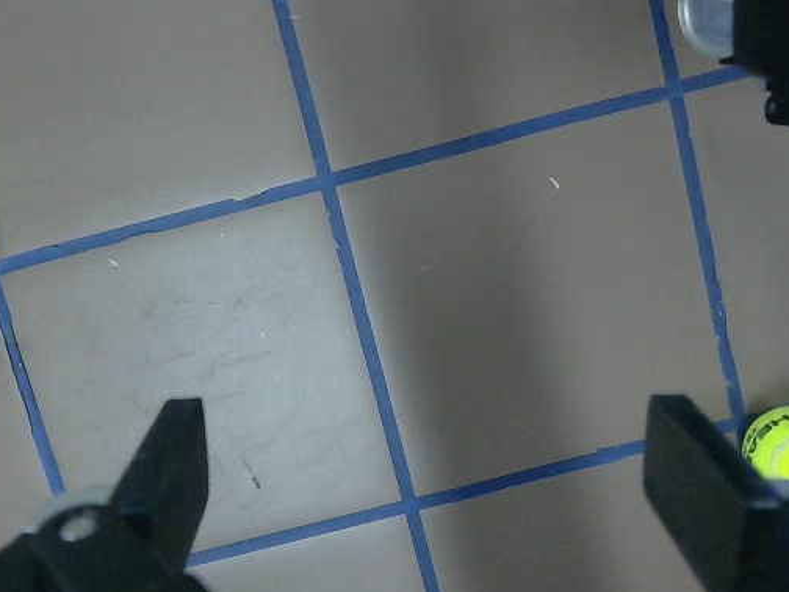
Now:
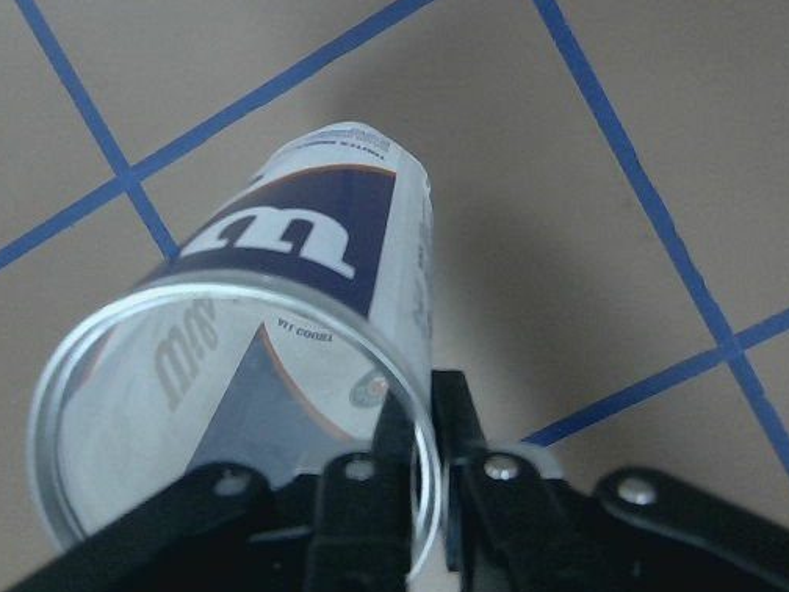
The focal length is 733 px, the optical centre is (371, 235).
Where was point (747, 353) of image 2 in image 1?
[685, 97]
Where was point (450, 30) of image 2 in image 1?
out of view
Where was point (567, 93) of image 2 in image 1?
out of view
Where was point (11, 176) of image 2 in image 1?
out of view
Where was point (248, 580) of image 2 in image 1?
on the gripper
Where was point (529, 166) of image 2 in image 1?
out of view
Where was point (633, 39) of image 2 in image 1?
out of view
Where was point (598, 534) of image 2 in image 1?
on the gripper
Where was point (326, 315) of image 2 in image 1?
out of view
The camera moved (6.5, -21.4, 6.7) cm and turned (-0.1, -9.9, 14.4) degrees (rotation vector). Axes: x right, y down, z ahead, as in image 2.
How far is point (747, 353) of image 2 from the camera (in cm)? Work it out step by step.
Match in image 1: (685, 97)
Lens distortion: small
With the camera's turn undone = (685, 97) rotated by (0.1, 9.9, -14.4) degrees = (797, -14)
Disparity in y = -14 - 353 = -367 px
Pixels from centre = -14 - 235 = -249 px
Depth = (focal length · move down - pixels from centre · move ahead) / disparity = (733 · (-21.4) - (-249) · 6.7) / (-367) = (-15686.2 - (-1668.3)) / (-367) = -14017.9 / (-367) = 38.2 cm
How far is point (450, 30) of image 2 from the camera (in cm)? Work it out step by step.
Match in image 1: out of view, so can't triangulate
Depth by eye ≈ 37.8 cm
